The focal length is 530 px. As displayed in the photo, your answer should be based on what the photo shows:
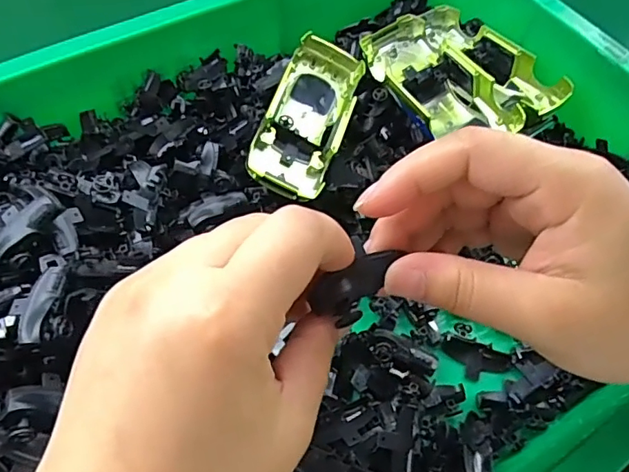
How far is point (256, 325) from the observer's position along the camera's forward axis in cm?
13.5

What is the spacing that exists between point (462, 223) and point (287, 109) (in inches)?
8.09

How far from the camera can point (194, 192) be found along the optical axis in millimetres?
351

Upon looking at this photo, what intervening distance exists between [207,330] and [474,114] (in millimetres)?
304

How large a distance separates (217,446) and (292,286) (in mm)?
45

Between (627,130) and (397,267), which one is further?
(627,130)

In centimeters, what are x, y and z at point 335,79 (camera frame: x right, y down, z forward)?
(1.6, -11.9, 40.0)

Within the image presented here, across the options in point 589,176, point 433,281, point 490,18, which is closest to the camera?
point 589,176

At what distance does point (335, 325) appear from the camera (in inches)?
7.52

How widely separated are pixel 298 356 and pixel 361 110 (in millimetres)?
254

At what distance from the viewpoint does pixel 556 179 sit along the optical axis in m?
0.166

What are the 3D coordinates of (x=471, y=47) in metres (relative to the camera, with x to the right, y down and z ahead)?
(0.125, -0.150, 0.423)

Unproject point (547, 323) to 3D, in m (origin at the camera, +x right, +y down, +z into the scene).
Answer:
(0.076, 0.029, 0.173)

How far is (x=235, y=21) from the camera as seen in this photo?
39.8cm

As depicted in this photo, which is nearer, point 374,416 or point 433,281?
point 433,281

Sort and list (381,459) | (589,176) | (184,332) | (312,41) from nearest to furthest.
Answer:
(184,332) < (589,176) < (381,459) < (312,41)

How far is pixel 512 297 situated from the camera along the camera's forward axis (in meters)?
0.176

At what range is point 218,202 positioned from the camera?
345 mm

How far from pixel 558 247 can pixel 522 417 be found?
167mm

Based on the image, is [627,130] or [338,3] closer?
[627,130]

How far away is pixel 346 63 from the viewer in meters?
0.390

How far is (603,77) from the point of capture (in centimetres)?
36.9
